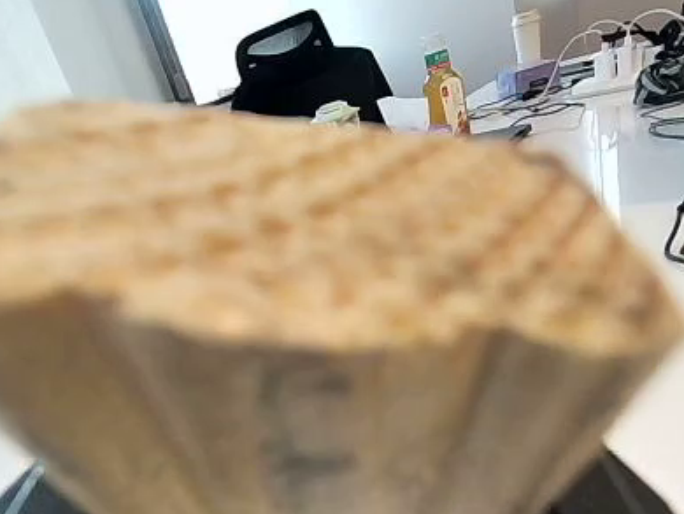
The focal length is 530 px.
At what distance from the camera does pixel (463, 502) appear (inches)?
About 2.2 inches from the camera.
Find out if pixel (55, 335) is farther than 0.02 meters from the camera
yes
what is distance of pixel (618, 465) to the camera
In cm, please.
Estimated at 6.2 centimeters.
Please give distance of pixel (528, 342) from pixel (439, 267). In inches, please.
Just about 0.4 inches.
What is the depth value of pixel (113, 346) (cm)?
Around 4.0 centimeters.
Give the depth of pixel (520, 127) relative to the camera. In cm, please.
Estimated at 104.9 centimeters.
